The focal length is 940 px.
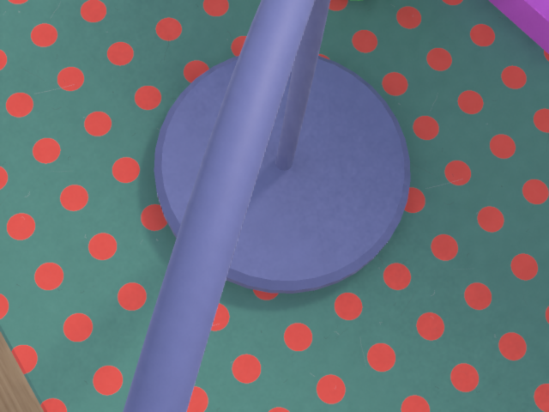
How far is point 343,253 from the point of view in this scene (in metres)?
0.588

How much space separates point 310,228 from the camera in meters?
0.592

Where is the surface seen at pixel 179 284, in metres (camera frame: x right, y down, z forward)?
(-0.017, 0.014, 0.171)

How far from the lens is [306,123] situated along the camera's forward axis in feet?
2.016

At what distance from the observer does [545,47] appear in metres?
0.661

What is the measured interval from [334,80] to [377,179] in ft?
0.245

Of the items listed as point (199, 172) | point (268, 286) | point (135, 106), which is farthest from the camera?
point (135, 106)

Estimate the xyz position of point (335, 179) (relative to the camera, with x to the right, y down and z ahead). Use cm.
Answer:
(3.9, -1.7, 60.4)

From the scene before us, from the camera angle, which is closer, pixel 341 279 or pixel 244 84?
pixel 244 84

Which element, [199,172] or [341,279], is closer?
[199,172]

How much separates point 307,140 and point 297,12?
0.409 metres

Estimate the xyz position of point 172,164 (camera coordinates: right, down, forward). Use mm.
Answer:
(-65, -27, 599)

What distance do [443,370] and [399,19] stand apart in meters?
0.247

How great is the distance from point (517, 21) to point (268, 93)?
0.519 metres

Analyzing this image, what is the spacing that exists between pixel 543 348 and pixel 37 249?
1.073 feet

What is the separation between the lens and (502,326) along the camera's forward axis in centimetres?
60.0

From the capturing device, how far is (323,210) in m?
0.596

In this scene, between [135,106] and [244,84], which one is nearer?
[244,84]

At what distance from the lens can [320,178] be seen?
0.603m

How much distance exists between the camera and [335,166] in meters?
0.606

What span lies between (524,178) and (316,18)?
0.307m

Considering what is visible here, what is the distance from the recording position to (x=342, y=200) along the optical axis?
0.600 meters

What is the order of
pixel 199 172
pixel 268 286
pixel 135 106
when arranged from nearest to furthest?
pixel 199 172, pixel 268 286, pixel 135 106
